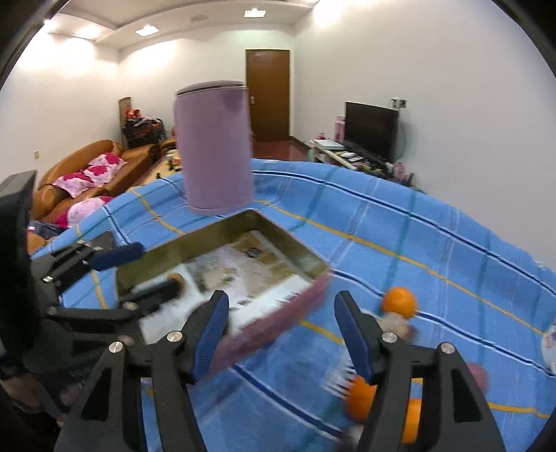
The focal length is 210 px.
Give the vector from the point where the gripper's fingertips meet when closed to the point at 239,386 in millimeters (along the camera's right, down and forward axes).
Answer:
(-35, 87, 17)

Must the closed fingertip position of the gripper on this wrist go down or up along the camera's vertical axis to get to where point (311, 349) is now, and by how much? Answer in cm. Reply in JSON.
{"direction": "down", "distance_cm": 6.4}

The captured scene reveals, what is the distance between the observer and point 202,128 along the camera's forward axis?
0.907 ft

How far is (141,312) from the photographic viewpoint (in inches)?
4.32

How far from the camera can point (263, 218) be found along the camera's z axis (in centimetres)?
26.9

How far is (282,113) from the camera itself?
3.775 meters

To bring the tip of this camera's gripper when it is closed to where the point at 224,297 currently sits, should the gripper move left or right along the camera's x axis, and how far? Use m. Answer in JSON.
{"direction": "left", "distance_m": 0.032}

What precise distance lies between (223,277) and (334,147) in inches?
82.72

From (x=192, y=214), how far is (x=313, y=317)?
11.20 inches

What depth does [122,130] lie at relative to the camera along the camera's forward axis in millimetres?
2788

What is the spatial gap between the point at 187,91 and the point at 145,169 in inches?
112.30

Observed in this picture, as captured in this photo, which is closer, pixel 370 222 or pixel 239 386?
pixel 239 386

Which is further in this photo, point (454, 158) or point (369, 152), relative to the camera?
point (369, 152)

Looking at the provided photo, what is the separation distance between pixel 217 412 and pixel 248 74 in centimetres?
450.4

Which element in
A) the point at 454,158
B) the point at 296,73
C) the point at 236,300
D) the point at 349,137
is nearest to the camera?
the point at 236,300

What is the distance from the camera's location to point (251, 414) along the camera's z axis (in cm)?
12.6

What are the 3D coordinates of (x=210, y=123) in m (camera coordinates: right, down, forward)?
(-0.104, -0.174, 0.273)

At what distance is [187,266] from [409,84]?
187.1 cm

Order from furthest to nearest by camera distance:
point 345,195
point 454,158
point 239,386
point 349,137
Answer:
point 349,137 → point 454,158 → point 345,195 → point 239,386

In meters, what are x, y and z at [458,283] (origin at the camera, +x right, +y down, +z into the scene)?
(0.255, 0.062, 0.222)

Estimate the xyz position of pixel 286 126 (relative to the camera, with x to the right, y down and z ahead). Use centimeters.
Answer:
(12.5, -233.5, 395.9)

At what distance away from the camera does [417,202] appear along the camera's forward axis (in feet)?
0.963

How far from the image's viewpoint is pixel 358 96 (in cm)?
175.4

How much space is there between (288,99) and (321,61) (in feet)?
4.990

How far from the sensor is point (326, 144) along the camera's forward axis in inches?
80.40

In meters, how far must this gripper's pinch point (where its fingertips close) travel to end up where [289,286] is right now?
0.106

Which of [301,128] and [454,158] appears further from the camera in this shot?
[301,128]
